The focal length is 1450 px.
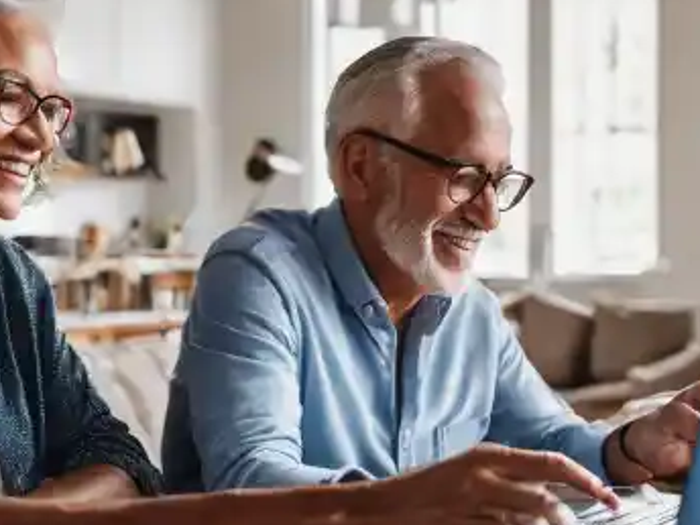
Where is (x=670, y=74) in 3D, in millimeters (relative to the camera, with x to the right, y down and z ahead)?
(1252, -736, 5790)

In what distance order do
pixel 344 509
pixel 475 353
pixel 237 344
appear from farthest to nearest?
pixel 475 353 → pixel 237 344 → pixel 344 509

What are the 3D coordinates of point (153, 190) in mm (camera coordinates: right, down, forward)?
(-941, -347, 6911)

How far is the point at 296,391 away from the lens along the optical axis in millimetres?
1498

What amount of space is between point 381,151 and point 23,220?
15.4 ft

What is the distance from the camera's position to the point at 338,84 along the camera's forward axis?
5.82 ft

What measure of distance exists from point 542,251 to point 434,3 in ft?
8.45

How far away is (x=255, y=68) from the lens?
7.03m

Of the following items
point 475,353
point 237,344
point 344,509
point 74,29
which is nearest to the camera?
point 344,509

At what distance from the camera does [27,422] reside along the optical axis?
156cm

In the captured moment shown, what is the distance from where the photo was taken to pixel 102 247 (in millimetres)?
6365

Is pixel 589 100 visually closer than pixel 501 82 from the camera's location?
No

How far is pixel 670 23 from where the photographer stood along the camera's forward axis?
579cm

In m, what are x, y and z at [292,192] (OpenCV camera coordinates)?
(-0.28, -0.34, 6.96)

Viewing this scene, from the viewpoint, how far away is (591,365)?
5337mm

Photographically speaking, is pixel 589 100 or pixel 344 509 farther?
pixel 589 100

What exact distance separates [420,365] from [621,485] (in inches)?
10.9

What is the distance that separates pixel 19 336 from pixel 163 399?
33cm

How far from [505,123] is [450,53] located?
106mm

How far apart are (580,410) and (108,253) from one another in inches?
96.8

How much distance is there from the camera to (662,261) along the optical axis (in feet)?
19.0

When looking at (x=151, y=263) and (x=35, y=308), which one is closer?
(x=35, y=308)

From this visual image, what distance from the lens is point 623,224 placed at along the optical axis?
238 inches
